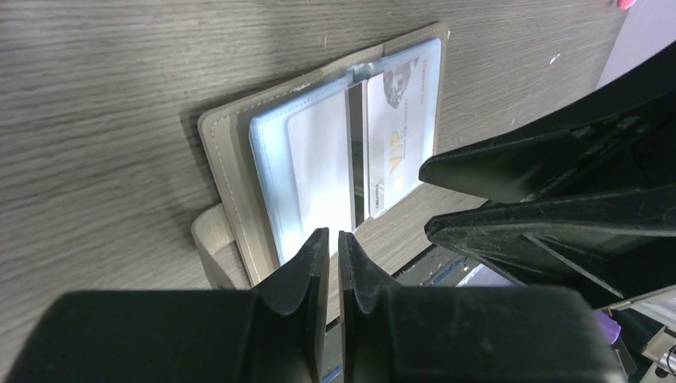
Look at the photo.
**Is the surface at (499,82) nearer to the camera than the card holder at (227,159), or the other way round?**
the card holder at (227,159)

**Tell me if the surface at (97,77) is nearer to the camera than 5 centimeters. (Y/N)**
N

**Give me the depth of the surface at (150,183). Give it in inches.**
4.8 inches

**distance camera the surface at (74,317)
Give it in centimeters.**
3.2 centimeters

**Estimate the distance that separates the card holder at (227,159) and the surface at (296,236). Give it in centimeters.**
5.7 centimeters

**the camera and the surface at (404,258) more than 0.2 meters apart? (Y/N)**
Y

